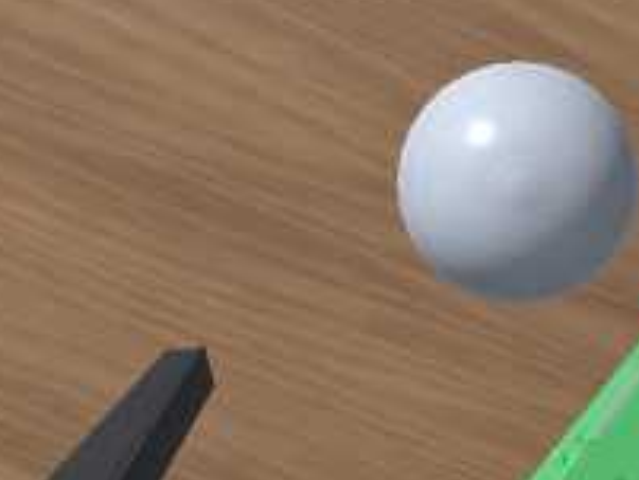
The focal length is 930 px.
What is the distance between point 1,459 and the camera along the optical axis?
12.89 inches

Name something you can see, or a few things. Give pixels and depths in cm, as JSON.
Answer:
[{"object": "ball", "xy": [519, 182], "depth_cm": 22.1}]

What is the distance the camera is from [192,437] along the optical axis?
0.32 metres

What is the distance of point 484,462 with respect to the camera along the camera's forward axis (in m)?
0.30

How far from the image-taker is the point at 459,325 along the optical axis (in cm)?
29.5

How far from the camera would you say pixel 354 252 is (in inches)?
11.80
